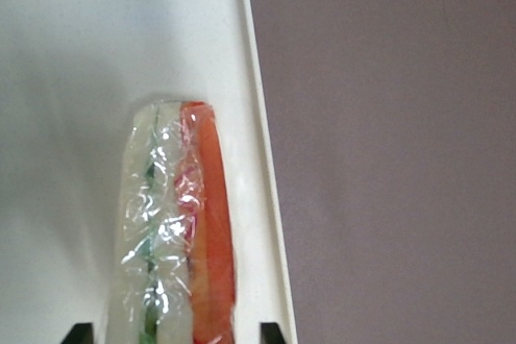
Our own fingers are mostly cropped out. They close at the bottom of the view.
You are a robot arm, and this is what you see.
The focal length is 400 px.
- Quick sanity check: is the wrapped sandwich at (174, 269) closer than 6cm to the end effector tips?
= Yep
